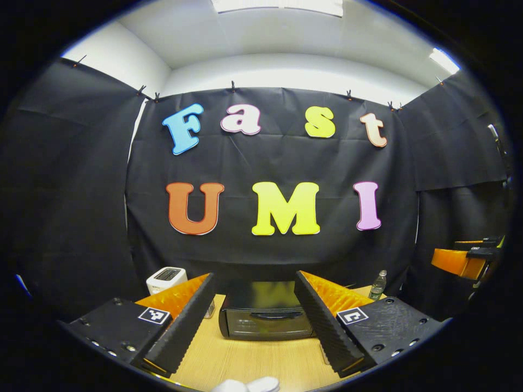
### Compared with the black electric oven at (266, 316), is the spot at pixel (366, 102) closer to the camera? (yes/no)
No.

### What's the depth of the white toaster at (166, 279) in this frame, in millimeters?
527 millimeters.

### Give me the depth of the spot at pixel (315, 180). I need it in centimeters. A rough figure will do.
87 centimeters.

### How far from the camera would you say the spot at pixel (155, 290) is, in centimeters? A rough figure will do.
45 centimeters.

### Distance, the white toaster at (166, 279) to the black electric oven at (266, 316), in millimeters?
427 millimeters.

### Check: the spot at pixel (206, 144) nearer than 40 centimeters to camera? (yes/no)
No.

